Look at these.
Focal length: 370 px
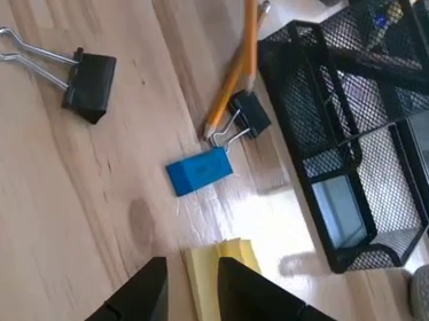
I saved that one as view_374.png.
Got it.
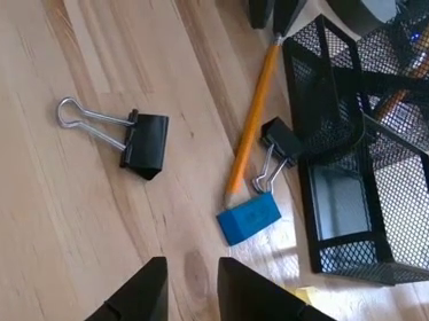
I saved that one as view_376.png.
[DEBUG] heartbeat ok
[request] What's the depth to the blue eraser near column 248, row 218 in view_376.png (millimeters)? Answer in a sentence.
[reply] The blue eraser near column 248, row 218 in view_376.png appears at a camera distance of 222 mm.
